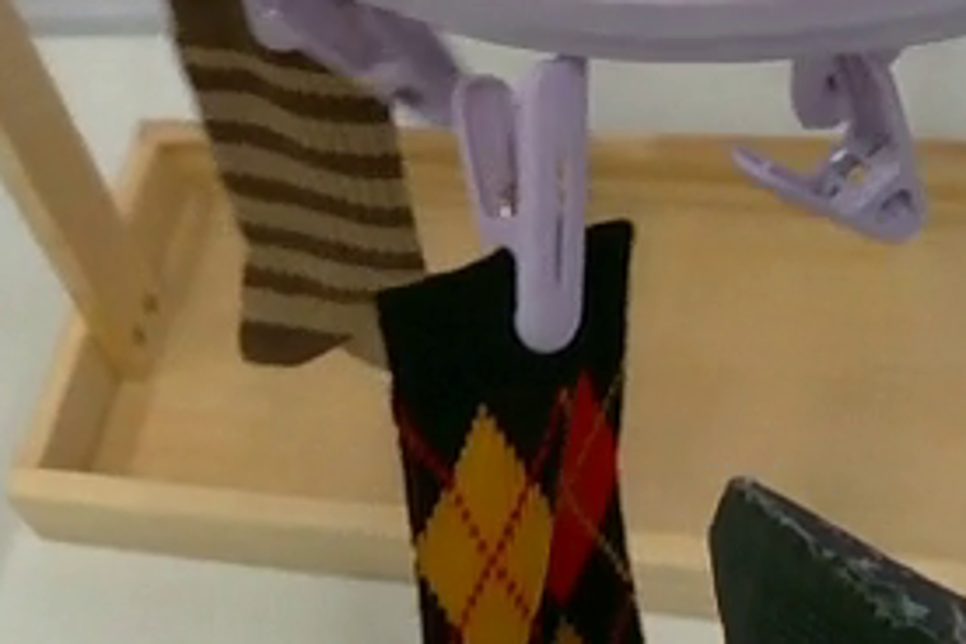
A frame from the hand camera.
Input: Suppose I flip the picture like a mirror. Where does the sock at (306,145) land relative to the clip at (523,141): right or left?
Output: right
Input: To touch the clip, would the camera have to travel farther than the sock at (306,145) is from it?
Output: no
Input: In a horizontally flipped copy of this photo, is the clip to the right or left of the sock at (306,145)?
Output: left
